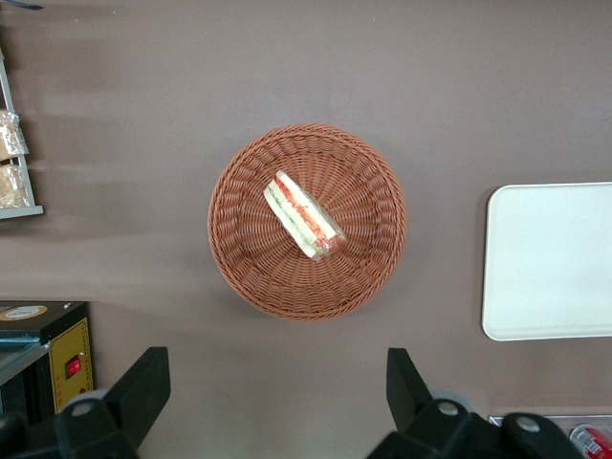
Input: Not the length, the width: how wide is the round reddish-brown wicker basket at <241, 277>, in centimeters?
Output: 29.2 centimeters.
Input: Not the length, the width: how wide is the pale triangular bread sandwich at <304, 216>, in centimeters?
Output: 5.5 centimeters.
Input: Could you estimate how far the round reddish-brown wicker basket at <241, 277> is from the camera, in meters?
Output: 0.570 meters.
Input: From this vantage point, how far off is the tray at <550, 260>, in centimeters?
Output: 61.9 centimeters.
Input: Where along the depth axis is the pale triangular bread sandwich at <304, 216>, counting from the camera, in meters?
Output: 0.498 meters.
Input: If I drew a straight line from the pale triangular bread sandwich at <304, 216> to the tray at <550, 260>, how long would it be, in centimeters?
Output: 43.4 centimeters.
